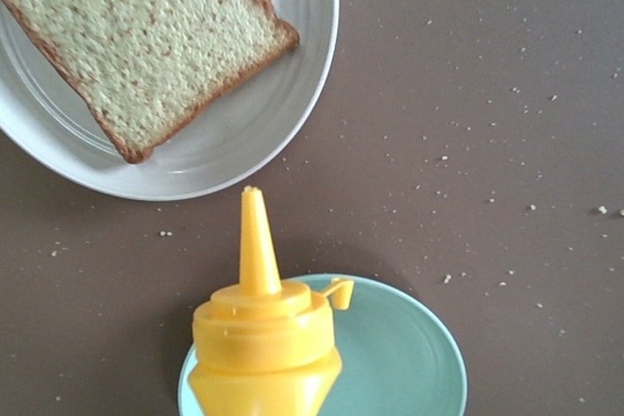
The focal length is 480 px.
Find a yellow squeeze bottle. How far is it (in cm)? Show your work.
Location: (262, 377)
Endpoints: (195, 349), (327, 391)
Apparent size = sqrt((327 - 195)**2 + (391 - 349)**2) = 139 px
True size ~ 3.5 cm
Distance = focal length * true size / apparent size = 480 * 3.5 / 139 = 12.1 cm
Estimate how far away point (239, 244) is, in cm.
30.6
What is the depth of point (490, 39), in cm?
26.6
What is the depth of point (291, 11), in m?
0.252
